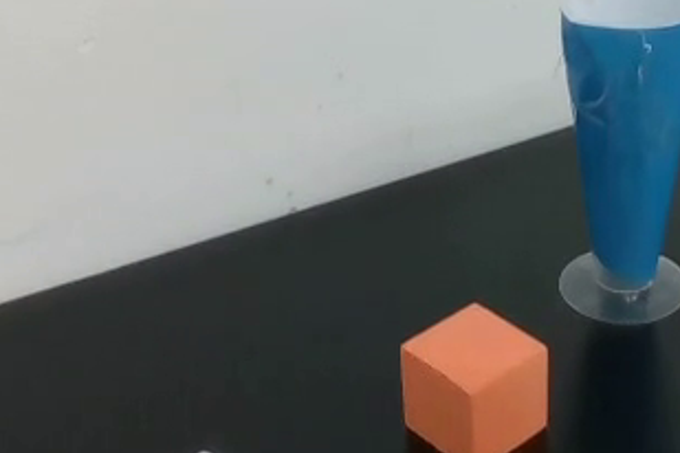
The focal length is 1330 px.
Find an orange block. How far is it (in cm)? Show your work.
Pixel: (474, 372)
Edge pixels: (440, 324), (512, 448)
Apparent span = √((512 − 440)² + (448 − 324)²) = 143 px
Actual span ≈ 4.9 cm
Depth = focal length × actual span ÷ apparent span = 1330 × 4.9 ÷ 143 = 45.6 cm
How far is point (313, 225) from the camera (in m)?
0.611
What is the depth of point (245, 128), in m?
0.597
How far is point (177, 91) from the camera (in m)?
0.571
